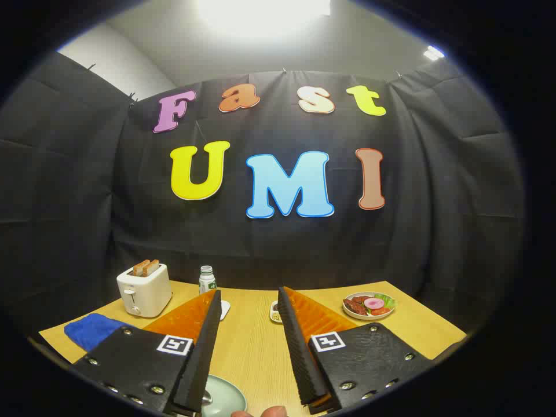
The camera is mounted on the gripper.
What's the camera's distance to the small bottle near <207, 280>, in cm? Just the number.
57.9

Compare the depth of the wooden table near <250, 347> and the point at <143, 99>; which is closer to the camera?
wooden table near <250, 347>

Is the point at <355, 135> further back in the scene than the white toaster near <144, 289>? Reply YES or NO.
YES

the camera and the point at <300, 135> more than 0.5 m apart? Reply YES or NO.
YES

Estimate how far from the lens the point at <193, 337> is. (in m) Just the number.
0.066

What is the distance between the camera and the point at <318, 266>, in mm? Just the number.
892

